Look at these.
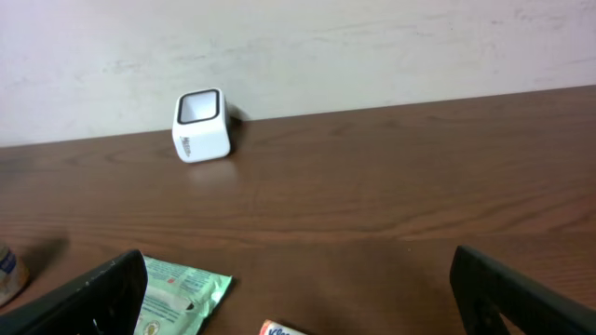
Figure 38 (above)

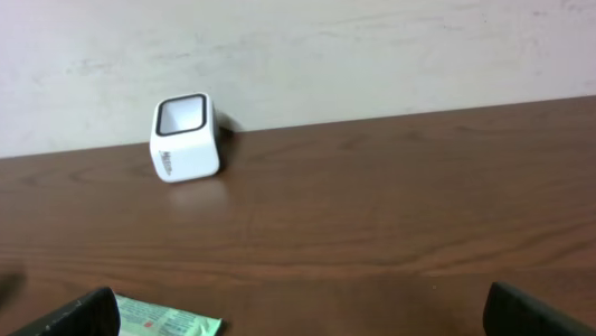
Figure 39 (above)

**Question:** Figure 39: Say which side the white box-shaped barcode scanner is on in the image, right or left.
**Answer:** left

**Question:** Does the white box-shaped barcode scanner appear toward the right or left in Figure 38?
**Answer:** left

